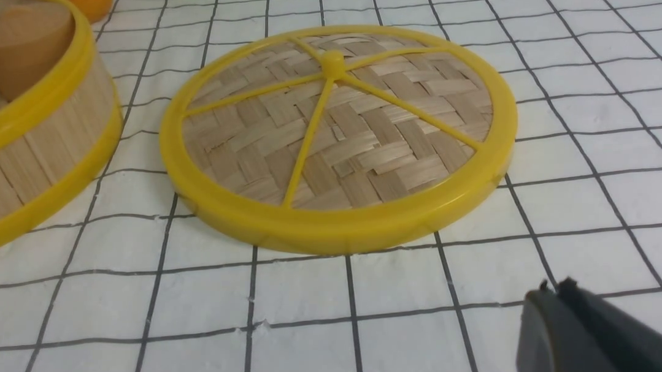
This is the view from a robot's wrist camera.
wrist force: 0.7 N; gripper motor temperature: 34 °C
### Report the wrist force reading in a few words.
0.7 N at the wrist

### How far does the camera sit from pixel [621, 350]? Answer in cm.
9.3

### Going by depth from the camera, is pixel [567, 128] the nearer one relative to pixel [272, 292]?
no

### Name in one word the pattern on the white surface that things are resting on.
Grid

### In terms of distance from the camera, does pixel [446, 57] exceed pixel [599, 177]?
yes

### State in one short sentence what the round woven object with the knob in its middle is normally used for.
It is used as a lid to cover a container.

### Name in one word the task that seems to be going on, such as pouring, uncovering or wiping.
Uncovering

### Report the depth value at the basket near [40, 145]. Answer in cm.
31.8

